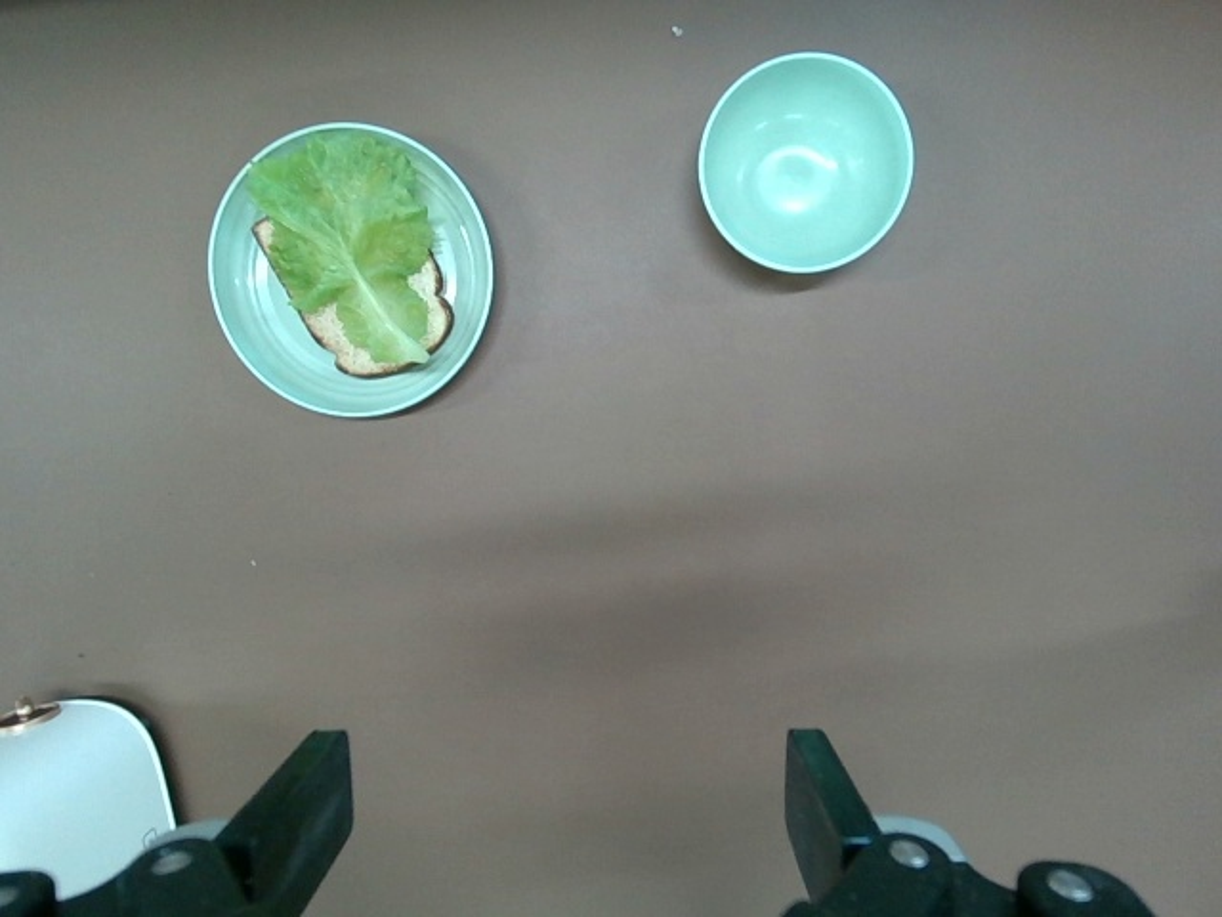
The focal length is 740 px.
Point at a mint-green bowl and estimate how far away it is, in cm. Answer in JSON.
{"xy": [804, 170], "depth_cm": 50.6}
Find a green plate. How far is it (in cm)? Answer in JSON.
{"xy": [264, 329], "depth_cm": 52.9}
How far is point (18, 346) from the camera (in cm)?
54.7
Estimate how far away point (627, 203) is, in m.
0.523
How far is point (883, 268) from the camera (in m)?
0.523
